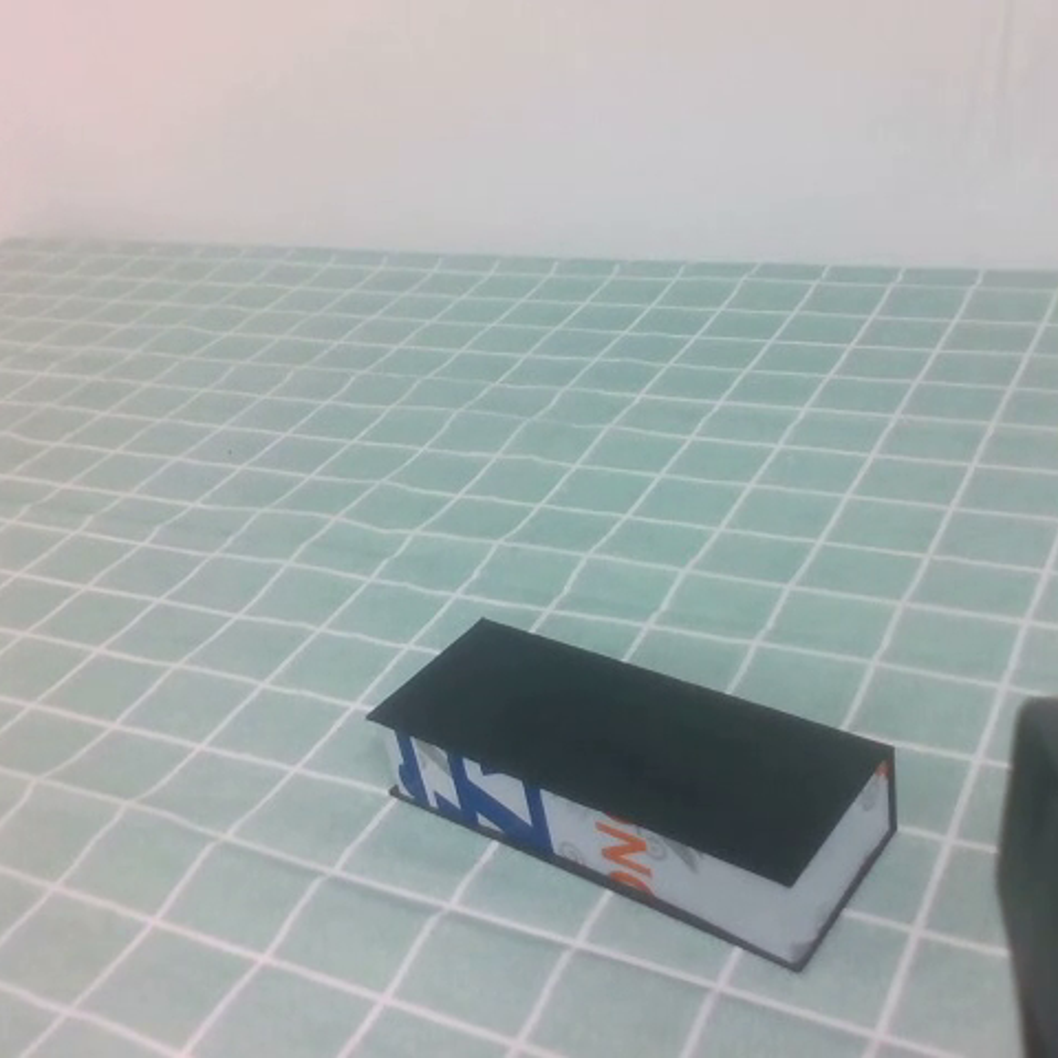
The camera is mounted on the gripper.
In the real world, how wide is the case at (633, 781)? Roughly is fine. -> around 7 cm
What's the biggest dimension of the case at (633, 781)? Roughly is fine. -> around 17 cm
